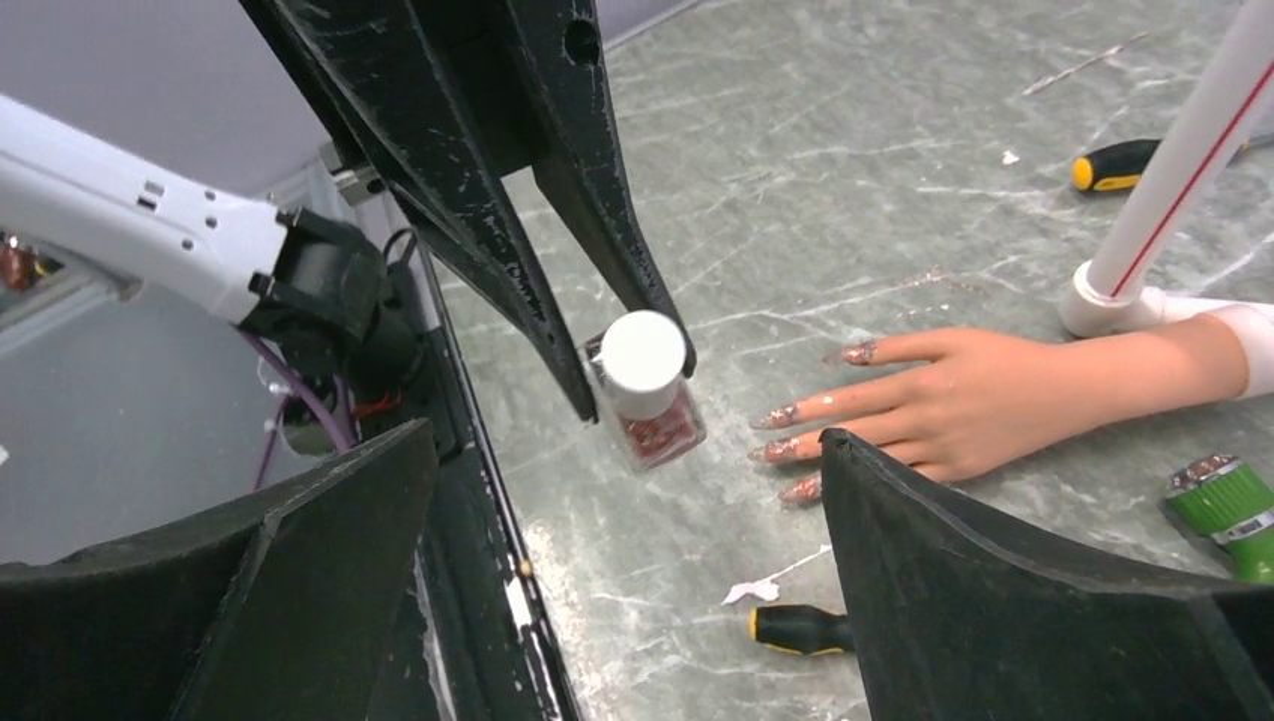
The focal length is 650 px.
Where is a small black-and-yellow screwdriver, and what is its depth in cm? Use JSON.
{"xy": [801, 627], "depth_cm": 34.7}
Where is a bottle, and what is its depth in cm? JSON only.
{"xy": [651, 406], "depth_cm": 13.1}
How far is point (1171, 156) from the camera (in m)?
0.276
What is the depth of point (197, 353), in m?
0.589
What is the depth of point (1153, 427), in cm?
36.9
